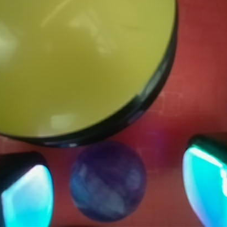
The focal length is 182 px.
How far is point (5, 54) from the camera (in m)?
0.040
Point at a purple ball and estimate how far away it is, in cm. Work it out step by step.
Location: (108, 181)
Edge pixels: (69, 181), (146, 181)
Apparent size = 146 − 69 = 77 px
Physical size ≈ 2.4 cm
Distance from the camera = focal length × physical size ÷ apparent size = 182 × 2.4 ÷ 77 = 5.7 cm
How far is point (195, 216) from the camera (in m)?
0.077
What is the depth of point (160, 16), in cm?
4.3
